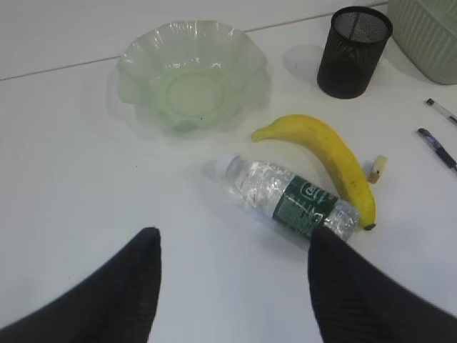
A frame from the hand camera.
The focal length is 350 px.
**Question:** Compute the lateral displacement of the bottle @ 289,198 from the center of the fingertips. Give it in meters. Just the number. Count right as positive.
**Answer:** +0.064

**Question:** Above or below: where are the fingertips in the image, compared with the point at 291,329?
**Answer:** above

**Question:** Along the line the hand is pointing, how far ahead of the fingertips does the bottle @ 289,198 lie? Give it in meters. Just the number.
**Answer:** 0.250

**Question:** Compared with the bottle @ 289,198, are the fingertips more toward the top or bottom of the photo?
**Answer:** bottom

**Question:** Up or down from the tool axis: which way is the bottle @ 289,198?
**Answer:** down

